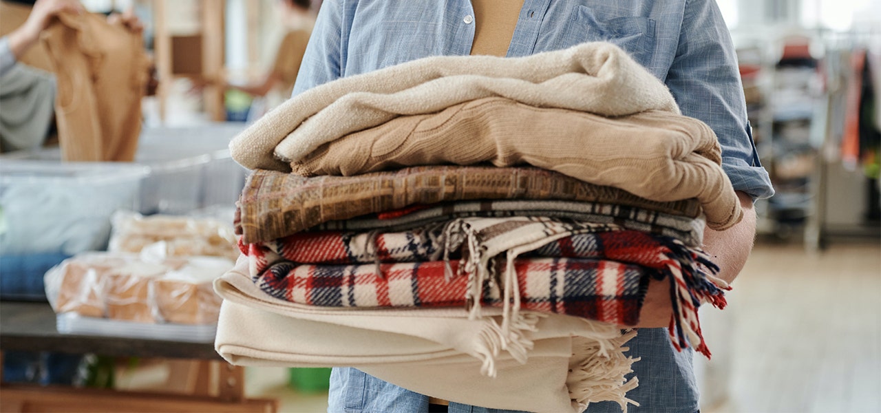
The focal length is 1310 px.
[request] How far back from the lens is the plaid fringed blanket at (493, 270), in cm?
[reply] 121.4 cm
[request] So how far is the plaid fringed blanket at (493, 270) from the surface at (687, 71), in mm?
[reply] 475 mm
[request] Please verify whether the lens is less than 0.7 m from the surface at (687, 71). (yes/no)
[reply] No
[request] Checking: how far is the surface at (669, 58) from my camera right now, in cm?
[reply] 154.6 cm
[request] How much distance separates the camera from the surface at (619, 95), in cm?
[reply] 120.2 cm
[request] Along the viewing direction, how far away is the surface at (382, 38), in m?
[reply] 1.611 m
